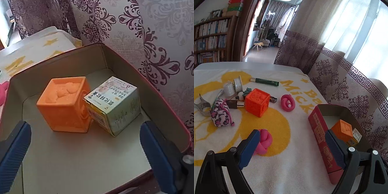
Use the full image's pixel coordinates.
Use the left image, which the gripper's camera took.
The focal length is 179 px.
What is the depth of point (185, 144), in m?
0.118
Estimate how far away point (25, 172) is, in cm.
19.5
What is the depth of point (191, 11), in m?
0.155
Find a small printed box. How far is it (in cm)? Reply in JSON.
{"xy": [113, 105], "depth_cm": 18.8}
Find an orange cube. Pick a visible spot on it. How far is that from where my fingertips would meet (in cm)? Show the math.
Where the fingertips would meet: at (86, 126), depth ≈ 12.9 cm
Orange cube: at (65, 104), depth ≈ 20.4 cm
Forward = object depth - fingertip depth = 20.4 - 12.9 = 7.5 cm
Right of the fingertips ≈ -2.3 cm
Down from the fingertips ≈ -0.5 cm
Distance = sqrt(forward^2 + right^2 + down^2) = sqrt(7.5^2 + (-2.3)^2 + (-0.5)^2) = 7.9 cm
